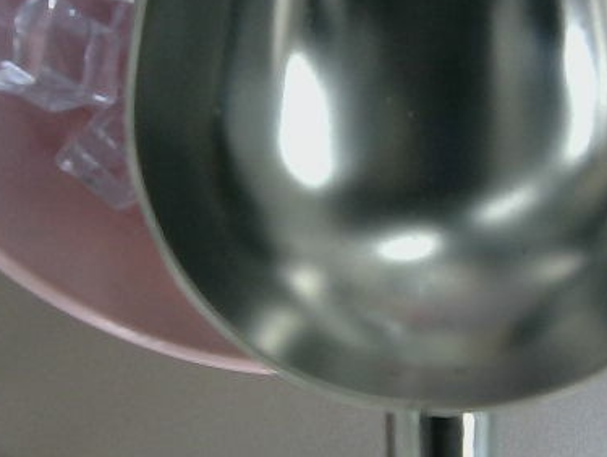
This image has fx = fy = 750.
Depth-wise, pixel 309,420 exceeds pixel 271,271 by 17 cm.
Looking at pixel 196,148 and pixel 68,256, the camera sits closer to pixel 196,148.
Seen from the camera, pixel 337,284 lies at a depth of 13 cm.
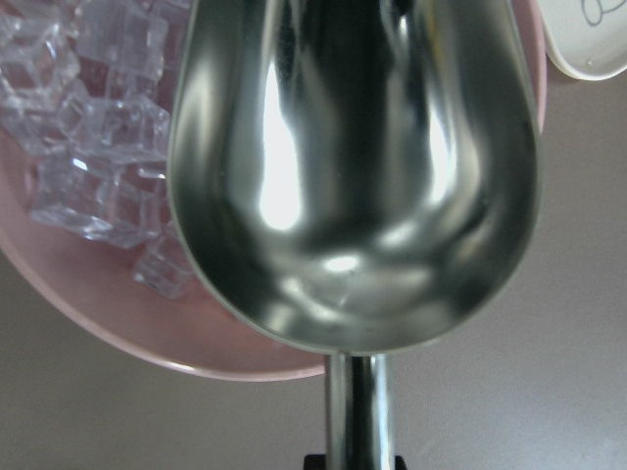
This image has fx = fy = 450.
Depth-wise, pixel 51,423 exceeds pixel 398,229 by 12 cm.
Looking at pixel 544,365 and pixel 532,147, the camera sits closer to pixel 532,147.
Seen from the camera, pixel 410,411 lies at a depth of 29 cm.
